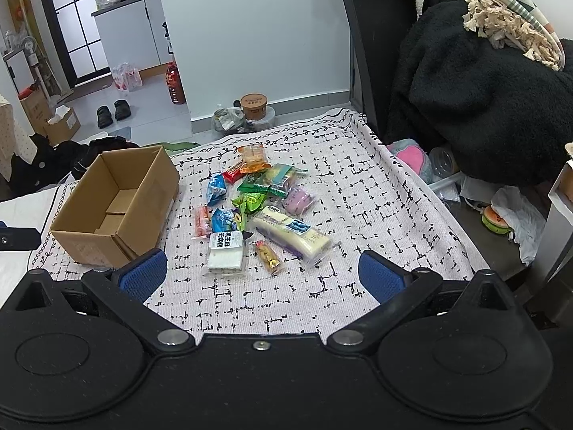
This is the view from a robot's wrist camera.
the long white cake pack located at (x=293, y=232) depth = 399 mm.
distance camera to the square white pack located at (x=226, y=252) = 406 mm.
Euclidean distance the long white cake pack located at (x=293, y=232) to the square white pack located at (x=226, y=252) = 97 mm.
the square white pack located at (x=226, y=252) width, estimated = 52 mm.
